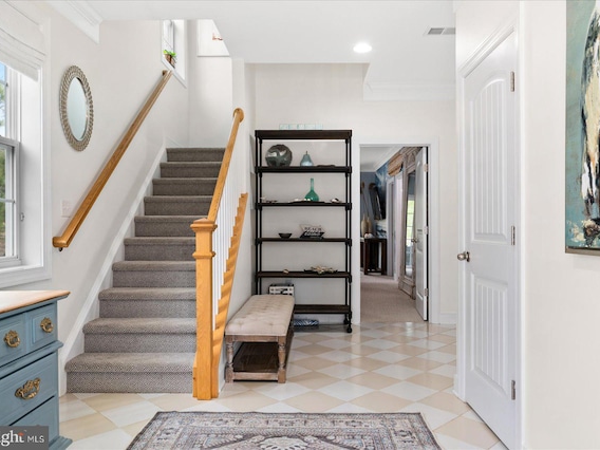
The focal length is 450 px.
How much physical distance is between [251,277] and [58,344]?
3.04 metres

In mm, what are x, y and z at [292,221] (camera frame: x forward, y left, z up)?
(5033, 87, 42)

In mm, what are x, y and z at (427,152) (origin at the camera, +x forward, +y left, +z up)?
(5039, -1453, 825)

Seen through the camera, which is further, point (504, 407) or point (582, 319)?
point (504, 407)

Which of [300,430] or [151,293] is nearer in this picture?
[300,430]

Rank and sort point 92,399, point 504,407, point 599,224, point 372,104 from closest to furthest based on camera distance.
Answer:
point 599,224
point 504,407
point 92,399
point 372,104

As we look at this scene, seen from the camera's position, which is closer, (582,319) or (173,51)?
(582,319)

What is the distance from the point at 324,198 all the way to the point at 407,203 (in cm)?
250

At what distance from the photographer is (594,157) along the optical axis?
141 cm

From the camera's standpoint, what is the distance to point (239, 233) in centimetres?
388

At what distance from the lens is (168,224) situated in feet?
13.6

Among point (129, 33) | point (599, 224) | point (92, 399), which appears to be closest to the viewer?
point (599, 224)

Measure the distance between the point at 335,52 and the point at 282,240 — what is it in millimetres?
1967

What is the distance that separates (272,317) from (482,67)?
2.15m

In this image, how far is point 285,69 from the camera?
505 centimetres

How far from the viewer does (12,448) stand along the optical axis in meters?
1.50

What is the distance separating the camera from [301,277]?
4.78 meters

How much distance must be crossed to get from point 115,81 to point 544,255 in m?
3.57

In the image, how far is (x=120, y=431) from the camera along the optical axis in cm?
238

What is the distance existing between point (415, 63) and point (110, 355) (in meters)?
3.59

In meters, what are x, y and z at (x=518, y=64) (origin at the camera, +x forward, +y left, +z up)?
(2.01, -1.00, 0.73)

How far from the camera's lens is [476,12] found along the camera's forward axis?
8.43ft

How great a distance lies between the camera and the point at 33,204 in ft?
8.93
